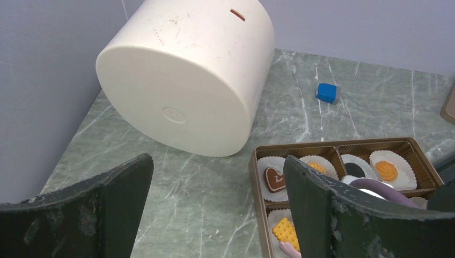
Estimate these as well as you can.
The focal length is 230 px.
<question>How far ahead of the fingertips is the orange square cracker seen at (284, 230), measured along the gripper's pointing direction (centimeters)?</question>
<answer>3.0 centimeters more.</answer>
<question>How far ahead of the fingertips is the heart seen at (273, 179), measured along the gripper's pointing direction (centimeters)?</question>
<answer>11.8 centimeters more.</answer>
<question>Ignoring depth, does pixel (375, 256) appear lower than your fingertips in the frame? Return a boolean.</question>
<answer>True.</answer>
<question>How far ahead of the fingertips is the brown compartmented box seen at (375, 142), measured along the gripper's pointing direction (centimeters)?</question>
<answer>18.2 centimeters more.</answer>
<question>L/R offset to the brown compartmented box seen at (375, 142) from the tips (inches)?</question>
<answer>Probably 11.4 inches to the right.</answer>
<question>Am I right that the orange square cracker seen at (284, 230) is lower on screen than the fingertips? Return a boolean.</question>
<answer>True.</answer>
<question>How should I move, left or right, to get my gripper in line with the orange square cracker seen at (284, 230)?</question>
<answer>Confirmed: right.</answer>
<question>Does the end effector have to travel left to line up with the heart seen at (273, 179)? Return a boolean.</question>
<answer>false</answer>
